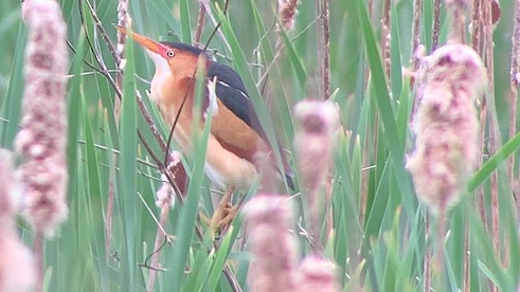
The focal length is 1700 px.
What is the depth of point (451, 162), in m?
0.925
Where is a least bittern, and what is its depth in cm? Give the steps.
Pixel: (227, 117)
Opposite edges: (119, 26), (252, 183)
Size in pixels = sqrt((252 - 119)**2 + (183 - 26)**2) = 206 px
True size ~ 20.0 cm
Depth = focal length * true size / size in pixels = 1700 * 20.0 / 206 = 165.0 cm
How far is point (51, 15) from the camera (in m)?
0.917
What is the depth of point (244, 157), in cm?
163.7
